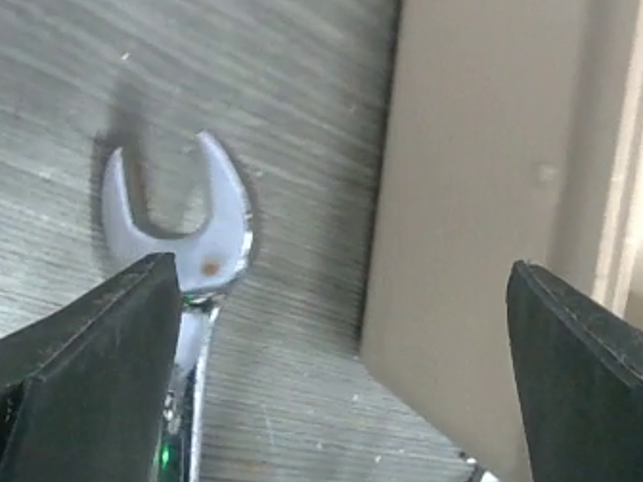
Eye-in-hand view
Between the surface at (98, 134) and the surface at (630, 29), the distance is 14.2 cm.
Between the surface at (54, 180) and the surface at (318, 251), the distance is 9.7 cm.
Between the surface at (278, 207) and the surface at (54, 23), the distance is 9.2 cm.
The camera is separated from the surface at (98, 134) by 21.0 cm.
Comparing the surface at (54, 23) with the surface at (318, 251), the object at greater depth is the surface at (318, 251).
